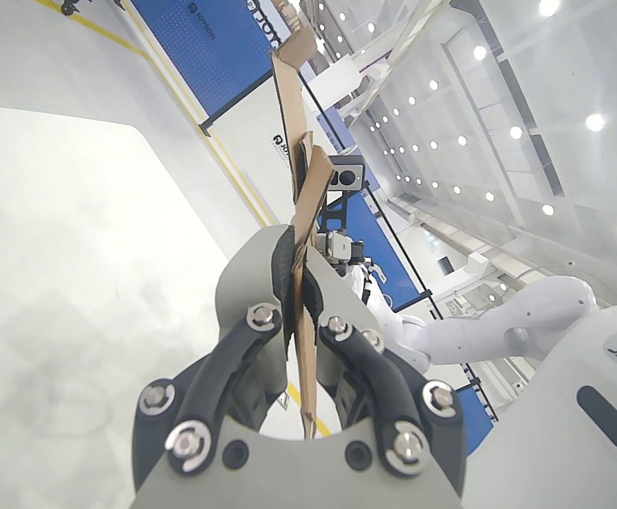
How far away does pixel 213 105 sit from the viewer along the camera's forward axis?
2.80m

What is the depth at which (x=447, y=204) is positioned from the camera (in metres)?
7.30

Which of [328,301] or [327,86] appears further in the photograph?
[327,86]

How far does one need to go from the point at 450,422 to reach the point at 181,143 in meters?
2.63

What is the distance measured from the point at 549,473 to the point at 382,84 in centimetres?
786.5

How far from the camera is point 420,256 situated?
6.90 metres

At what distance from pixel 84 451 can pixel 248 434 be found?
12.76 inches

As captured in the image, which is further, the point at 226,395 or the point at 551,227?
the point at 551,227

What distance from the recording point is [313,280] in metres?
0.11

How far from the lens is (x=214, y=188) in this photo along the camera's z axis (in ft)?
7.97

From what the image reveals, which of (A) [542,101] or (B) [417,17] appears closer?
(A) [542,101]

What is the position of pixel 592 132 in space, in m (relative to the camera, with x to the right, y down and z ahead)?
(3.680, -1.576, 3.527)

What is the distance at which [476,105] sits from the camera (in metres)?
5.03

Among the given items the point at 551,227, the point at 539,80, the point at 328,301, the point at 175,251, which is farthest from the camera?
the point at 551,227

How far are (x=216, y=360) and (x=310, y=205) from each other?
75 millimetres

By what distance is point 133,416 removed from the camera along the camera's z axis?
1.059ft

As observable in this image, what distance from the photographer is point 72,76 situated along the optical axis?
1432 mm

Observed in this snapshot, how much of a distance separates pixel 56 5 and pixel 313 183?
2.63m

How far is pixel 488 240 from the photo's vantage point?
658.4cm

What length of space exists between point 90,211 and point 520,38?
5240 mm

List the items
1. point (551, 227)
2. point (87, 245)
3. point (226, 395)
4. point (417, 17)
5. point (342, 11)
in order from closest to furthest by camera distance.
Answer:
point (226, 395) < point (87, 245) < point (417, 17) < point (551, 227) < point (342, 11)

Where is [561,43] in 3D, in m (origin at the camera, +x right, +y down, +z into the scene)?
(3.017, -2.503, 3.171)

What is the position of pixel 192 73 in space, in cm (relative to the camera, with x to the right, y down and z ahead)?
(-113.6, -176.9, 269.9)
